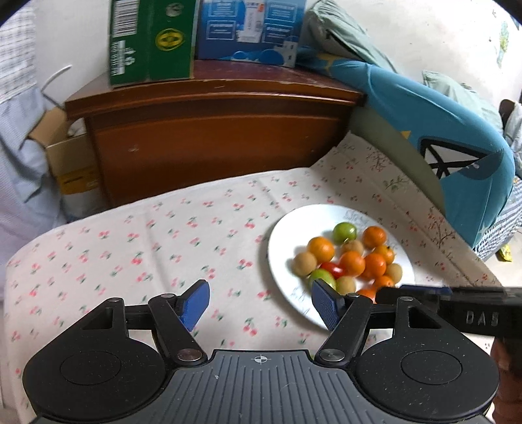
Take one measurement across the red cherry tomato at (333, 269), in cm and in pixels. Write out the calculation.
Physical size: about 2.7 cm
Edge pixels: (323, 262), (342, 276)
Apparent size = sqrt((342 - 323)^2 + (276 - 262)^2) = 24 px
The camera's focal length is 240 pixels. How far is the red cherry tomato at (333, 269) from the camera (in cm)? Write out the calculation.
Depth = focal length * physical size / apparent size = 240 * 2.7 / 24 = 27.0 cm
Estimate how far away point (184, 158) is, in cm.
36.3
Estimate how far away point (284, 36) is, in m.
0.426
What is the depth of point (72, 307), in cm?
19.8
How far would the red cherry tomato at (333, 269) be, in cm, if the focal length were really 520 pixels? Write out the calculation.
Depth = focal length * physical size / apparent size = 520 * 2.7 / 24 = 58.5 cm
